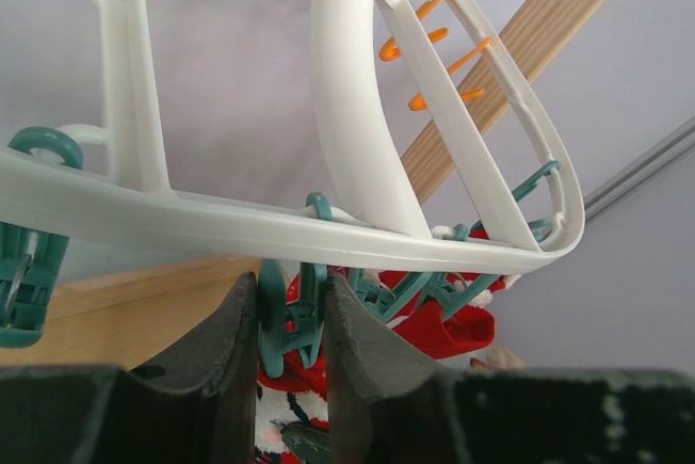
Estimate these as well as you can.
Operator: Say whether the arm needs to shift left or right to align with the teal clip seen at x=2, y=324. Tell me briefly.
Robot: Hmm, left.
